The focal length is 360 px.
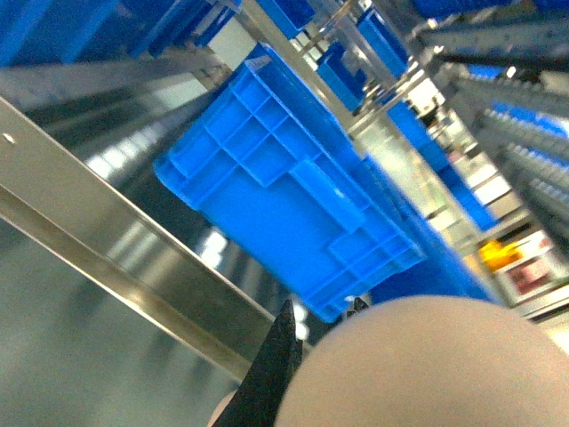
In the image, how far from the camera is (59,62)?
424mm

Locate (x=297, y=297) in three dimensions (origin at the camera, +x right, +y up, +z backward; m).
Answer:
(0.005, -0.108, -0.498)

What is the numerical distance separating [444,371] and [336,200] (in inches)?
13.93

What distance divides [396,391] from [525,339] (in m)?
0.029

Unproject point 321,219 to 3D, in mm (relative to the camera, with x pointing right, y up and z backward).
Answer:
(34, 2, -441)

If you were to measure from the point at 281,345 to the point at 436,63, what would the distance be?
0.959 metres

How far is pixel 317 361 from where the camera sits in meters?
0.073

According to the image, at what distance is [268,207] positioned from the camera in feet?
1.431

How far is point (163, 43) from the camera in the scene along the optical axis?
0.685 metres

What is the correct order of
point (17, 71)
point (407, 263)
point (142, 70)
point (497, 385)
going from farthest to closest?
point (142, 70) > point (407, 263) > point (17, 71) > point (497, 385)

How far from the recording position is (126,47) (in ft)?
1.958

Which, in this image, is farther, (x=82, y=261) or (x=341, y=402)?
(x=82, y=261)

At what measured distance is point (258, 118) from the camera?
38.4cm

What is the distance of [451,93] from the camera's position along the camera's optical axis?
0.881 metres

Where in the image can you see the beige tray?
(427, 365)

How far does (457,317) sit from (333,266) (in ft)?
1.319

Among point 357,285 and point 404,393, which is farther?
point 357,285

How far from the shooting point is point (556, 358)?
0.065 m
